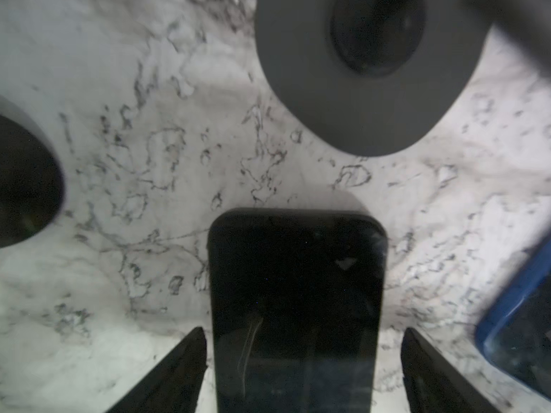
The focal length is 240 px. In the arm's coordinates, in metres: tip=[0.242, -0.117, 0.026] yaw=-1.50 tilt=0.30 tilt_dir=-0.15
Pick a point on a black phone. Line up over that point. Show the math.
Black phone: at (298, 265)
Going straight down, the gripper lands at: (298, 329)
Error right in the image ≈ 0.000 m
Error up in the image ≈ 0.027 m
Image right, in the arm's axes = (cos(yaw), sin(yaw)) = (cos(-1.50), sin(-1.50)) = (0.071, -0.997)
Image up, in the arm's axes = (-sin(yaw), cos(yaw)) = (0.997, 0.071)
Move = error right × image right + error up × image up = 0.000 × (0.071, -0.997) + 0.027 × (0.997, 0.071) = (0.027, 0.002) m
Target = tip + move = (0.242, -0.117) + (0.027, 0.002) = (0.269, -0.115) m
Distance to move = √(0.027² + 0.002²) = 0.027 m
Lined up already (within 0.02 m)? 0.027 ≥ 0.02, so no
